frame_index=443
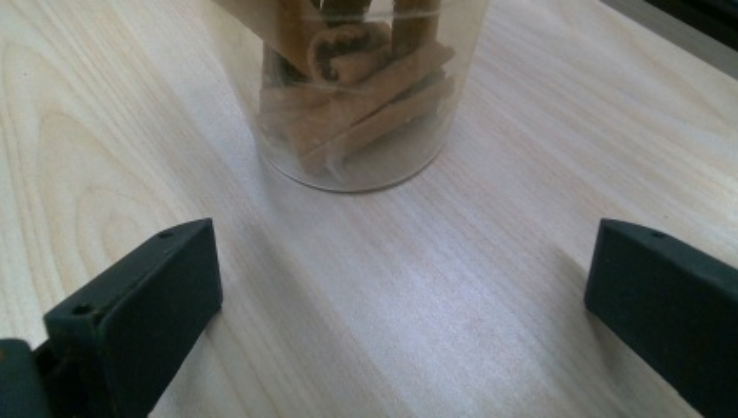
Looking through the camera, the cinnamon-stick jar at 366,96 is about 0.086 metres away.
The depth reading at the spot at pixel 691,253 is 0.067 metres.
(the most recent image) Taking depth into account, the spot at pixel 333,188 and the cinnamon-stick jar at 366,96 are 0.033 metres apart.
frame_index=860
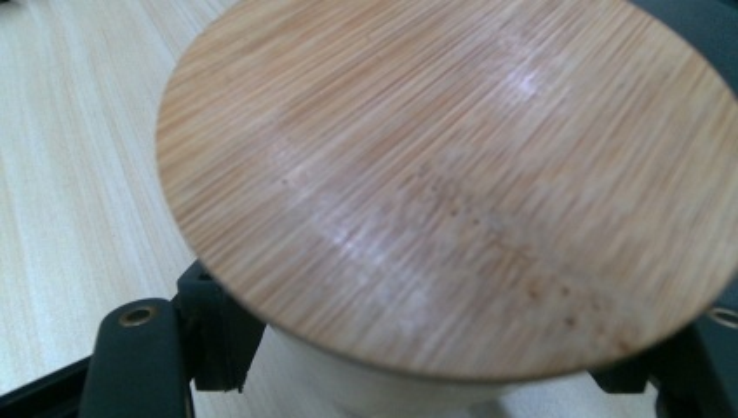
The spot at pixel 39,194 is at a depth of 0.149 metres.
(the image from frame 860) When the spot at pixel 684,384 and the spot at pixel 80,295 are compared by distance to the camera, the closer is the spot at pixel 684,384.
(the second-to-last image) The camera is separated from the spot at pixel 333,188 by 0.110 metres.
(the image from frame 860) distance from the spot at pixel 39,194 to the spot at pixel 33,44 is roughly 0.103 metres
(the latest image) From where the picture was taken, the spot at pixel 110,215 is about 0.145 metres away.
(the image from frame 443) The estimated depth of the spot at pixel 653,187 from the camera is 0.111 metres.
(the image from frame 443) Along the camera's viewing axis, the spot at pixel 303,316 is 0.094 metres out.
